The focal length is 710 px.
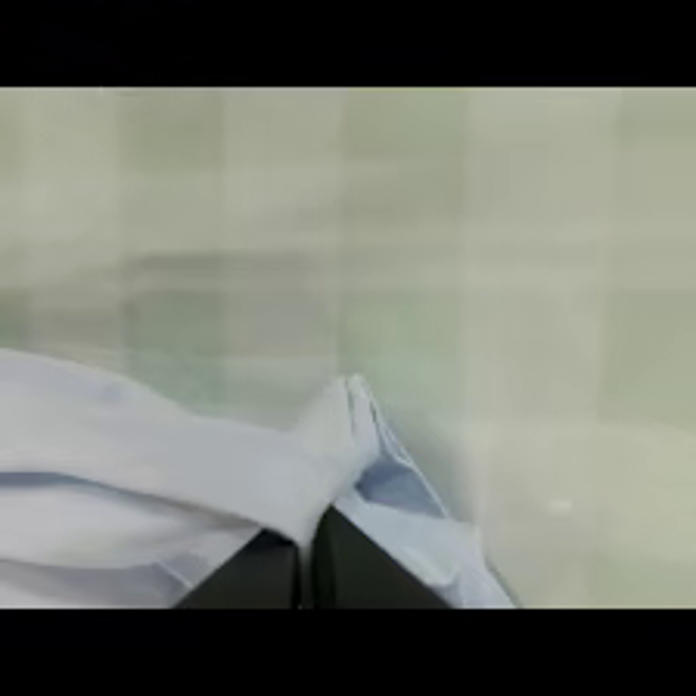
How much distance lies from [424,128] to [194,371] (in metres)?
0.110

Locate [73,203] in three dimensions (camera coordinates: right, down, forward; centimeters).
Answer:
(-8.1, -6.5, 25.4)

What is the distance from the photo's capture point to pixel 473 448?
8.82 inches

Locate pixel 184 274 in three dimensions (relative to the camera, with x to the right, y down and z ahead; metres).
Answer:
(-0.040, -0.039, 0.245)

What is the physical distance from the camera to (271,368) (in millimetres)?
241

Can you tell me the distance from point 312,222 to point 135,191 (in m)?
0.065

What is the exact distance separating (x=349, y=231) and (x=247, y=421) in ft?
0.239

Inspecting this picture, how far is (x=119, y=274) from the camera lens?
0.253m

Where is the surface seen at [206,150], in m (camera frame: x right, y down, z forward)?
(-0.031, -0.078, 0.235)

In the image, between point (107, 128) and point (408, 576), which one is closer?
point (408, 576)

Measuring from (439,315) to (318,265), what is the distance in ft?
0.138

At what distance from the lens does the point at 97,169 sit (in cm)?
24.9

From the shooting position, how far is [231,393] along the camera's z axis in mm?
248

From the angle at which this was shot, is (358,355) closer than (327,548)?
No

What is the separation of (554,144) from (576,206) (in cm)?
1.9

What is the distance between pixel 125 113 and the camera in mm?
242

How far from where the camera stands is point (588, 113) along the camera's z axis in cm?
19.8

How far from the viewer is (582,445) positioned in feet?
0.701

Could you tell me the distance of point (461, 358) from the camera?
8.67 inches

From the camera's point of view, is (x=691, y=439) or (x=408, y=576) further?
(x=691, y=439)

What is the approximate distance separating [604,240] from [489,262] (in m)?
0.032
